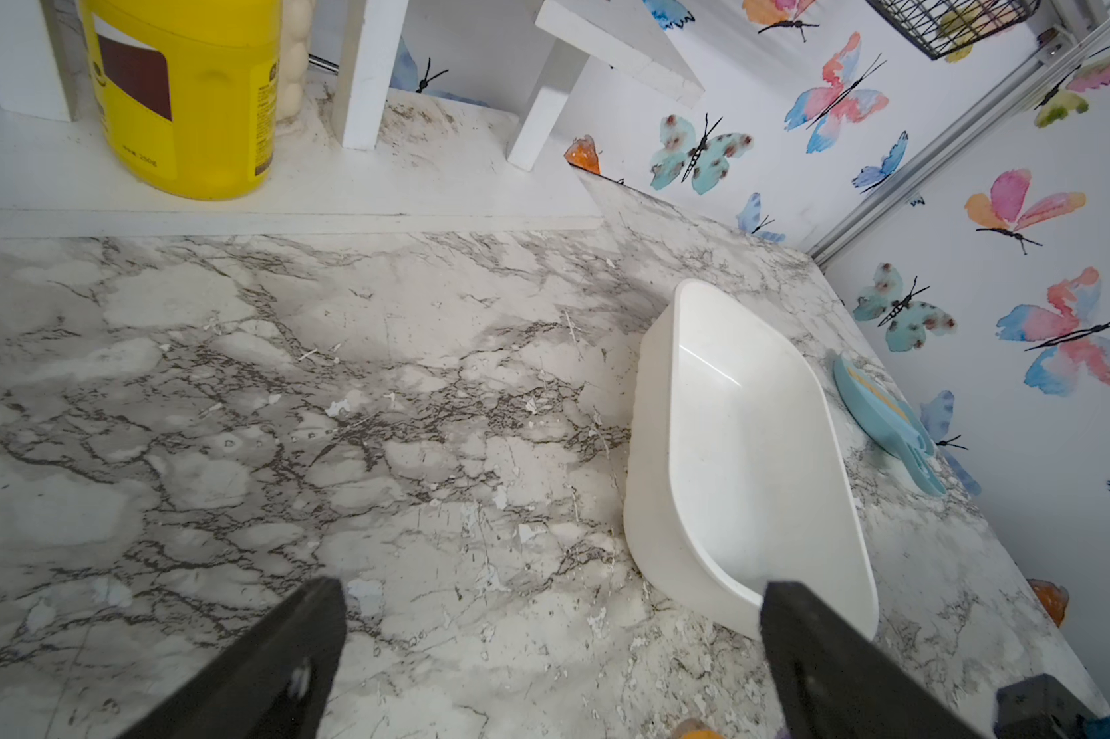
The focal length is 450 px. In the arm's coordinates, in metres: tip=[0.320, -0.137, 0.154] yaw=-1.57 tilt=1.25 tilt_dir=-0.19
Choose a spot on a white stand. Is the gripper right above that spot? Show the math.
White stand: at (362, 117)
Going straight down, the gripper lands at: (390, 689)
Gap right in the image ≈ -0.102 m
Gap up in the image ≈ 0.291 m
Image right, in the arm's axes = (cos(yaw), sin(yaw)) = (cos(-1.57), sin(-1.57)) = (0.001, -1.000)
Image up, in the arm's axes = (-sin(yaw), cos(yaw)) = (1.000, 0.001)
Move = gap right · image right + gap up · image up = -0.102 · (0.001, -1.000) + 0.291 · (1.000, 0.001) = (0.291, 0.102) m
Goal = tip + move = (0.320, -0.137) + (0.291, 0.102) = (0.611, -0.035) m
Distance to move = √(0.291² + 0.102²) = 0.308 m
Lined up (within 0.02 m)? 0.308 ≥ 0.02, so no
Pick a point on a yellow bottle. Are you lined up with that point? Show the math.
Yellow bottle: at (175, 3)
Going straight down, the gripper lands at: (390, 689)
Gap right in the image ≈ -0.156 m
Gap up in the image ≈ 0.182 m
Image right, in the arm's axes = (cos(yaw), sin(yaw)) = (cos(-1.57), sin(-1.57)) = (0.001, -1.000)
Image up, in the arm's axes = (-sin(yaw), cos(yaw)) = (1.000, 0.001)
Move = gap right · image right + gap up · image up = -0.156 · (0.001, -1.000) + 0.182 · (1.000, 0.001) = (0.182, 0.156) m
Goal = tip + move = (0.320, -0.137) + (0.182, 0.156) = (0.502, 0.019) m
Distance to move = √(0.182² + 0.156²) = 0.240 m
Lined up (within 0.02 m)? 0.240 ≥ 0.02, so no
